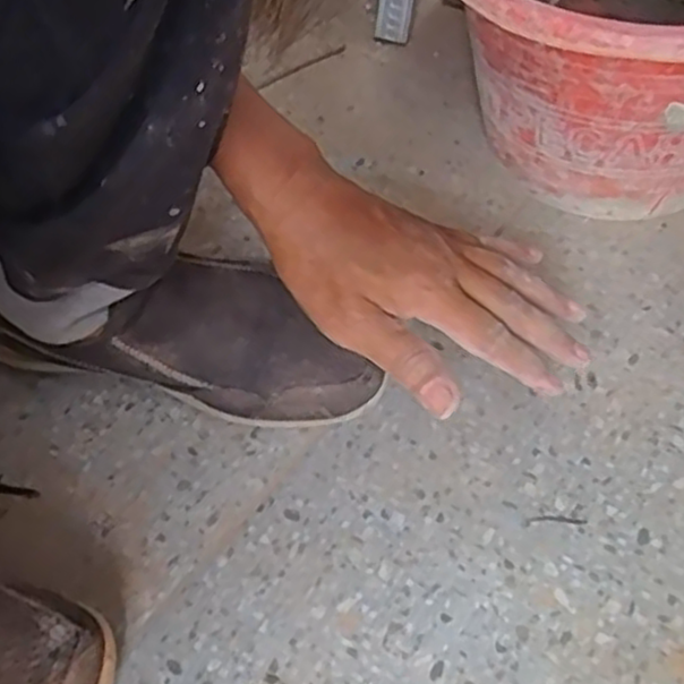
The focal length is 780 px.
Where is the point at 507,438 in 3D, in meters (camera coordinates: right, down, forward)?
(0.098, 0.055, 0.468)

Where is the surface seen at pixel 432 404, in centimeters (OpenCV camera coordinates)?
(4.4, 2.9, 38.6)

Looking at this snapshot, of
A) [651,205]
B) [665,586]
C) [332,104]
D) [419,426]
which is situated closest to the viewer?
[665,586]

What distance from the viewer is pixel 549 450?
18.22 inches

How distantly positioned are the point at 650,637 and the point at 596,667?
3.2 cm

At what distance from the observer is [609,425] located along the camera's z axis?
0.470 meters

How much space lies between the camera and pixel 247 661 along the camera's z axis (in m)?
0.411

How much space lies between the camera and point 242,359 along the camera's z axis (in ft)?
1.474

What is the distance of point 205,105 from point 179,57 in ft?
0.107

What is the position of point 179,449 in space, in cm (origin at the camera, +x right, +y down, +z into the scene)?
(-9.7, 6.2, 47.8)

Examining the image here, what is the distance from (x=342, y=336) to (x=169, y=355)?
0.114 m

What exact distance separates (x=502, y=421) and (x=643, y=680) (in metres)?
0.148

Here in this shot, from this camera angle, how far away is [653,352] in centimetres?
49.7

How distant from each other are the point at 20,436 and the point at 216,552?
0.486 feet

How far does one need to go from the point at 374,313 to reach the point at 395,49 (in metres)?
0.382

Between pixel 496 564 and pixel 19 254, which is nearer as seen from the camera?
pixel 19 254

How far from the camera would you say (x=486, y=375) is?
492 millimetres

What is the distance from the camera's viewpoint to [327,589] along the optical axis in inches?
16.85

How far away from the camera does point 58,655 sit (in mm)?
378

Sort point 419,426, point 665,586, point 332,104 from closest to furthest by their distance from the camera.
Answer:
point 665,586
point 419,426
point 332,104

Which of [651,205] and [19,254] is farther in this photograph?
[651,205]

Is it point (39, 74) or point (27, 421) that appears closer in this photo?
point (39, 74)

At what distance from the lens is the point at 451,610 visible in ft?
1.373
